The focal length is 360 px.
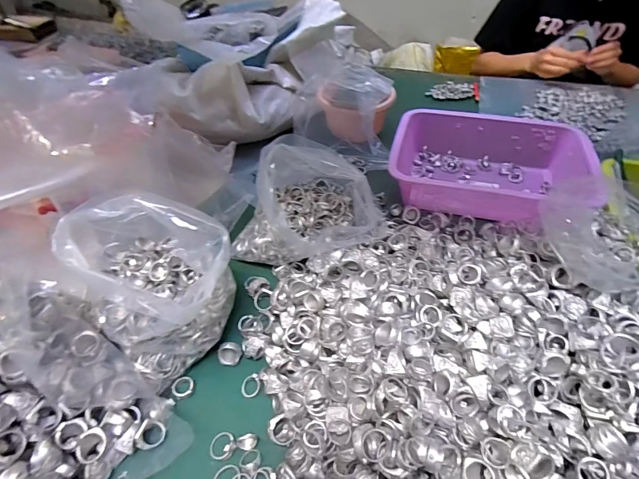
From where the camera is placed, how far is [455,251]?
459 millimetres

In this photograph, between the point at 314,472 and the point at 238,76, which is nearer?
the point at 314,472

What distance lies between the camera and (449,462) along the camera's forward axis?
30.3cm

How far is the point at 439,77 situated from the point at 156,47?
0.780m

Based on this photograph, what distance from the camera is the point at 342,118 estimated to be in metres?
0.707

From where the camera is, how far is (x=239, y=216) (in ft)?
1.954

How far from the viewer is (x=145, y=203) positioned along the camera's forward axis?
14.66 inches

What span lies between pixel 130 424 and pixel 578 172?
666 mm

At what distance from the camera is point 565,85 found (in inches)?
33.58

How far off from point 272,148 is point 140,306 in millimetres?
216

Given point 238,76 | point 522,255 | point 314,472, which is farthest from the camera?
point 238,76

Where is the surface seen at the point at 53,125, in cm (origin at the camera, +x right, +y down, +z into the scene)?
(-42.6, -18.3, 60.7)

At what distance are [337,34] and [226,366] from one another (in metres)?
0.729

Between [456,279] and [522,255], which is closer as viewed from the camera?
[456,279]

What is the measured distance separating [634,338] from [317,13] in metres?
0.720

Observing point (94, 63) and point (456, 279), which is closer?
point (456, 279)

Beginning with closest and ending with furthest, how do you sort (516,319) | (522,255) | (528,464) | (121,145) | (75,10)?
(528,464) < (516,319) < (522,255) < (121,145) < (75,10)

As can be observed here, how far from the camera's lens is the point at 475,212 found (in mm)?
582

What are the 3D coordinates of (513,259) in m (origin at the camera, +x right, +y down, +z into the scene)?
(0.237, 0.025, 0.432)

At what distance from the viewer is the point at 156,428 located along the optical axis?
1.225 feet

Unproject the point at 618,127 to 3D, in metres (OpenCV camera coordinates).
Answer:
(0.600, -0.224, 0.701)

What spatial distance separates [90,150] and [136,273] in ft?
0.725

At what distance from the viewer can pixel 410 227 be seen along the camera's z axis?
507 millimetres
